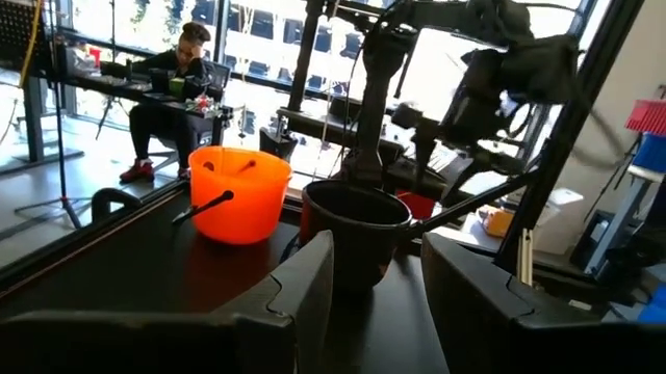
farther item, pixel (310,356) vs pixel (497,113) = pixel (497,113)
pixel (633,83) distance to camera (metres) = 2.64
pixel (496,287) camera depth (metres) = 0.07
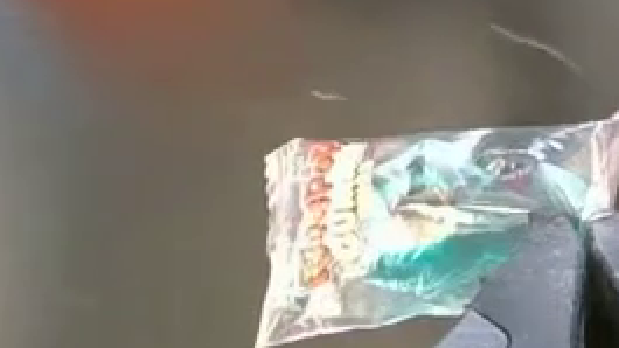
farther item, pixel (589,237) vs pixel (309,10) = pixel (309,10)
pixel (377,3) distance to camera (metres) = 0.25
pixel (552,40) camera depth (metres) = 0.21
